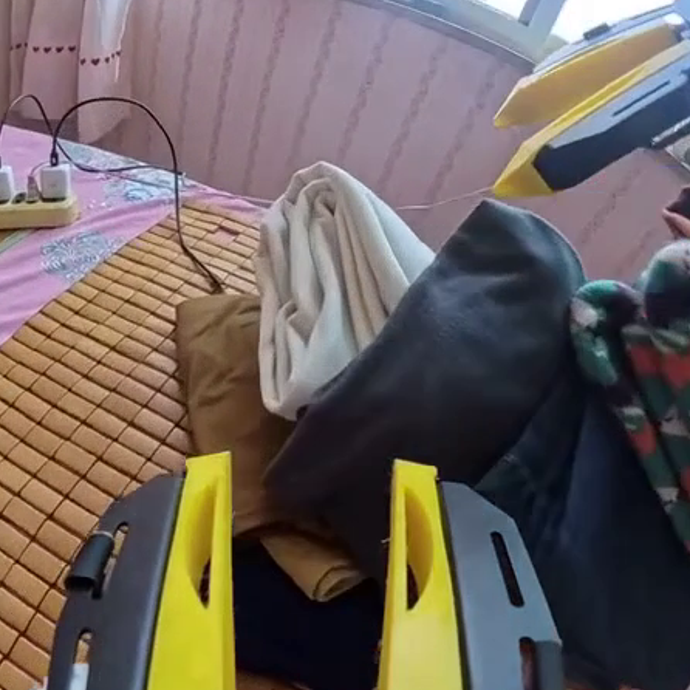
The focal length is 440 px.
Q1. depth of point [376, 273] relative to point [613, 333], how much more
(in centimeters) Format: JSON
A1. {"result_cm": 5.6}

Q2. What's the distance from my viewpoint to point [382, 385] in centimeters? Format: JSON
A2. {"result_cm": 25.9}

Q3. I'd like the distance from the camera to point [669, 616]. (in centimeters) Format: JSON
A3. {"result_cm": 20.8}

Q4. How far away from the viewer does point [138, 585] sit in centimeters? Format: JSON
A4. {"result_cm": 6.8}

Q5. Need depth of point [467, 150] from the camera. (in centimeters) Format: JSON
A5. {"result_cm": 99.7}

